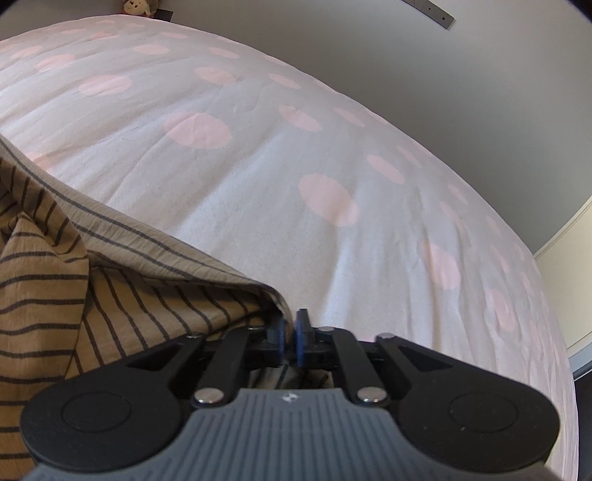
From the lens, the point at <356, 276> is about 8.4 inches away.
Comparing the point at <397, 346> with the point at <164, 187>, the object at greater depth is the point at <164, 187>.
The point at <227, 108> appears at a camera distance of 11.7 inches.
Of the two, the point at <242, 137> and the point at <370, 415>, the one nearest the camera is the point at <370, 415>.
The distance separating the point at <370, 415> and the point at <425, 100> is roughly 48.2 inches.
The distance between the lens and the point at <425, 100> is 36.9 inches.
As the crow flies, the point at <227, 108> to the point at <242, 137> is 2.7 inches.
